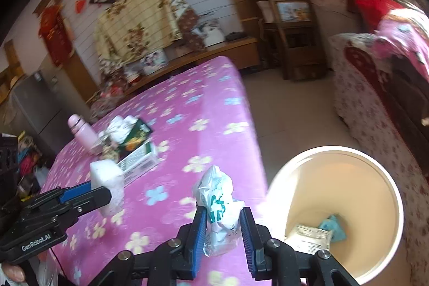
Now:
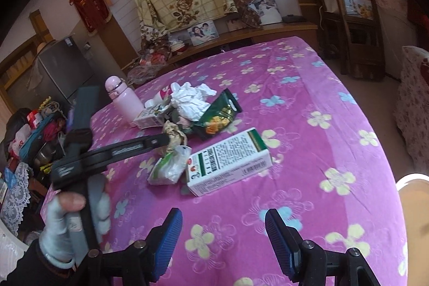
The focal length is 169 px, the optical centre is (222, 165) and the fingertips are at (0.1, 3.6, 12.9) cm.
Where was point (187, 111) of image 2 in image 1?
[115, 137]
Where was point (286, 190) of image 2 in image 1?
[163, 175]
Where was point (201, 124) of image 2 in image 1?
[122, 145]
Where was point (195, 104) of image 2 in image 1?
[121, 131]
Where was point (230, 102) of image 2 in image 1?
[144, 126]
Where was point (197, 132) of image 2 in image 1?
[122, 150]
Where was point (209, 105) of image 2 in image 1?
[130, 130]
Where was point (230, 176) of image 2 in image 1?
[133, 173]
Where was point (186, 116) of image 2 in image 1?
[115, 141]
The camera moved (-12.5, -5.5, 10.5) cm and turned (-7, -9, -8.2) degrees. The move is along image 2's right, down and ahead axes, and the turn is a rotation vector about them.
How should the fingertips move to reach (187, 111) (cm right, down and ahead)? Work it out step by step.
Same point in image 1: (115, 137)
Lens distortion: too large to triangulate
Depth ≈ 25.3 cm
Right of the camera ≈ -5.5 cm
Down from the camera ≈ -8.6 cm
From the fingertips = (right, down, depth) - fingertips = (-5.5, -8.6, 25.3) - (0.1, 3.6, 12.9) = (-5.6, -12.2, 12.4) cm
Between the fingers? no
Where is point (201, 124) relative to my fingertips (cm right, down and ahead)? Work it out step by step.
Same point in image 1: (122, 145)
Lens distortion: too large to triangulate
Depth ≈ 24.8 cm
Right of the camera ≈ -3.2 cm
Down from the camera ≈ -6.2 cm
From the fingertips = (right, down, depth) - fingertips = (-3.2, -6.2, 24.8) - (0.1, 3.6, 12.9) = (-3.3, -9.8, 11.9) cm
Between the fingers? no
